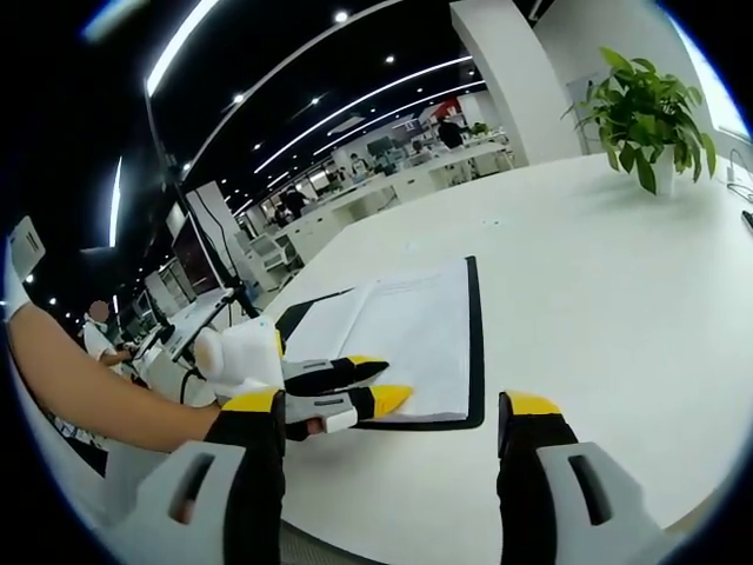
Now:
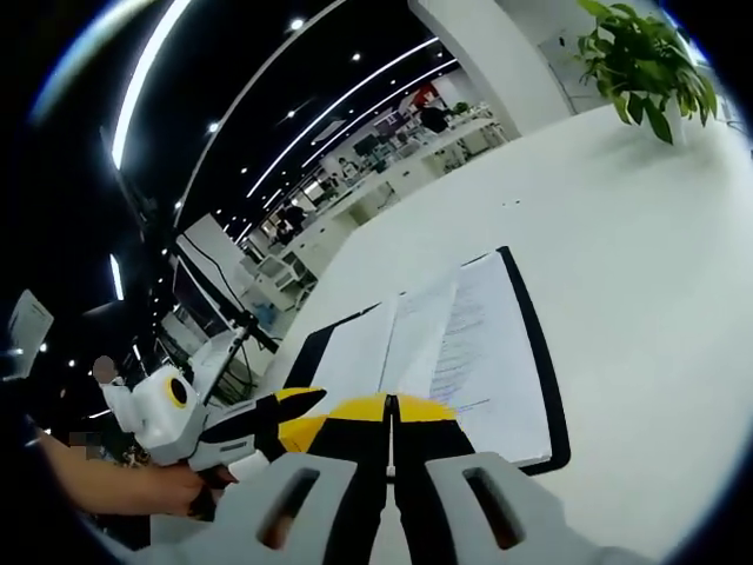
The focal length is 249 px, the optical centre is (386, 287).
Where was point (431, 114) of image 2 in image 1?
[448, 129]
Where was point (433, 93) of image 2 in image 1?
[456, 109]
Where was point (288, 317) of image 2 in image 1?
[270, 296]
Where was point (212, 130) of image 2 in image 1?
[236, 100]
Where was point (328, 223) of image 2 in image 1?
[327, 214]
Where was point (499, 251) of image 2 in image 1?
[466, 259]
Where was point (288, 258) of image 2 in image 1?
[282, 240]
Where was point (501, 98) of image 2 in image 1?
[518, 127]
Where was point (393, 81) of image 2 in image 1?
[420, 90]
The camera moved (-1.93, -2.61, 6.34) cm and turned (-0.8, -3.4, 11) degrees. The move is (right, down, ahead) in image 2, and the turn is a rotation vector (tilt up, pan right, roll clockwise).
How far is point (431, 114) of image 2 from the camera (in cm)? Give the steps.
Same point in image 1: (448, 129)
Lens distortion: too large to triangulate
Depth: about 345.7 cm
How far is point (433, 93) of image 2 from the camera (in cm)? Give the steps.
Same point in image 1: (456, 109)
Lens distortion: too large to triangulate
Depth: about 489.2 cm
